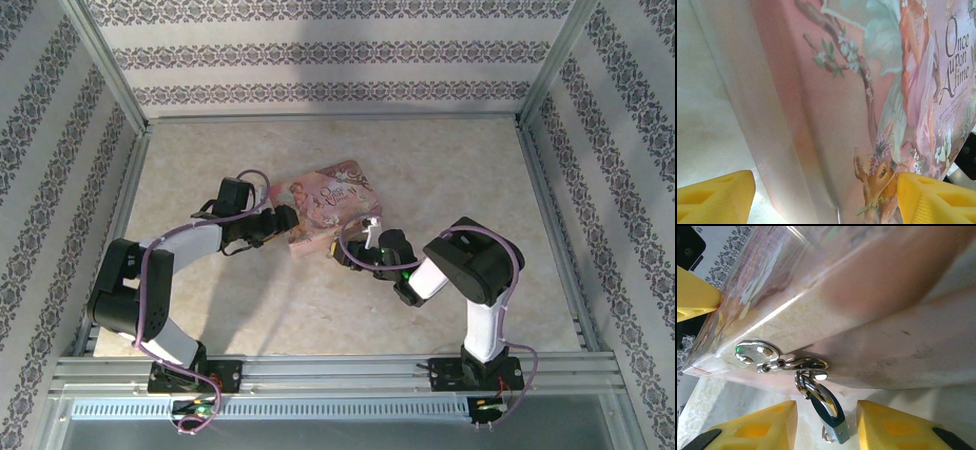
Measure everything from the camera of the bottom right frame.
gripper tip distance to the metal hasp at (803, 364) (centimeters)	3
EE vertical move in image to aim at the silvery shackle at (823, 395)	up
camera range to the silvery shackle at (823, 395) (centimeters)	8
